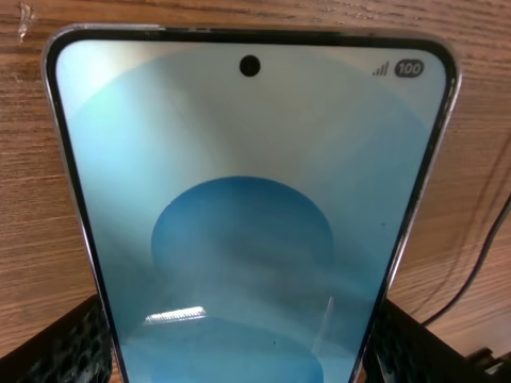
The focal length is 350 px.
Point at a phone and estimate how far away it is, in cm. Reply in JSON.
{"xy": [251, 136], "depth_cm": 6.1}
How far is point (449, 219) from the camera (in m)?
0.21
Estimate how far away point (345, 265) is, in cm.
7.5
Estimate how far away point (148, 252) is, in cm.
7.3
